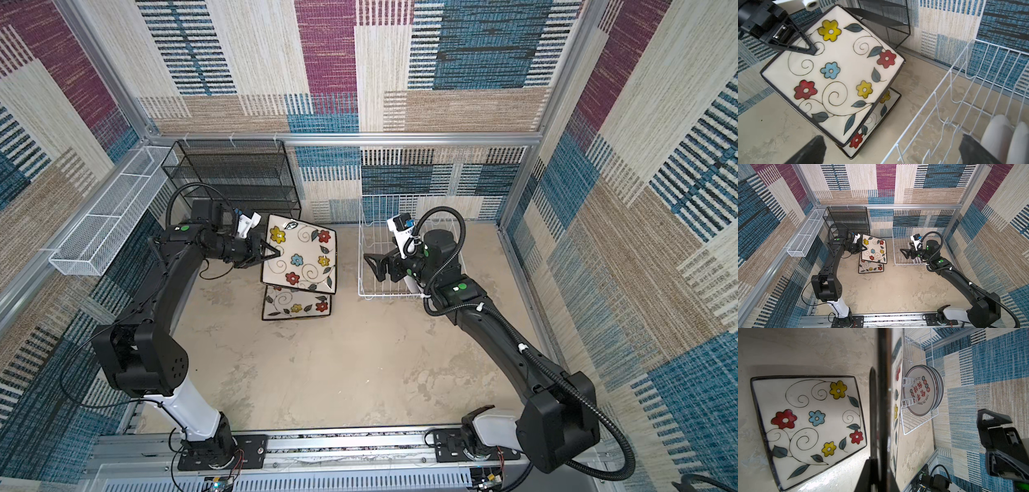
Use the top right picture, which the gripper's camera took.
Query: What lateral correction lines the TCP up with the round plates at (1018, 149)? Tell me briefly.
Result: Should be 0.159m to the right.
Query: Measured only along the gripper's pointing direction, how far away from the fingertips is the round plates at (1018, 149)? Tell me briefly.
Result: 0.053m forward.
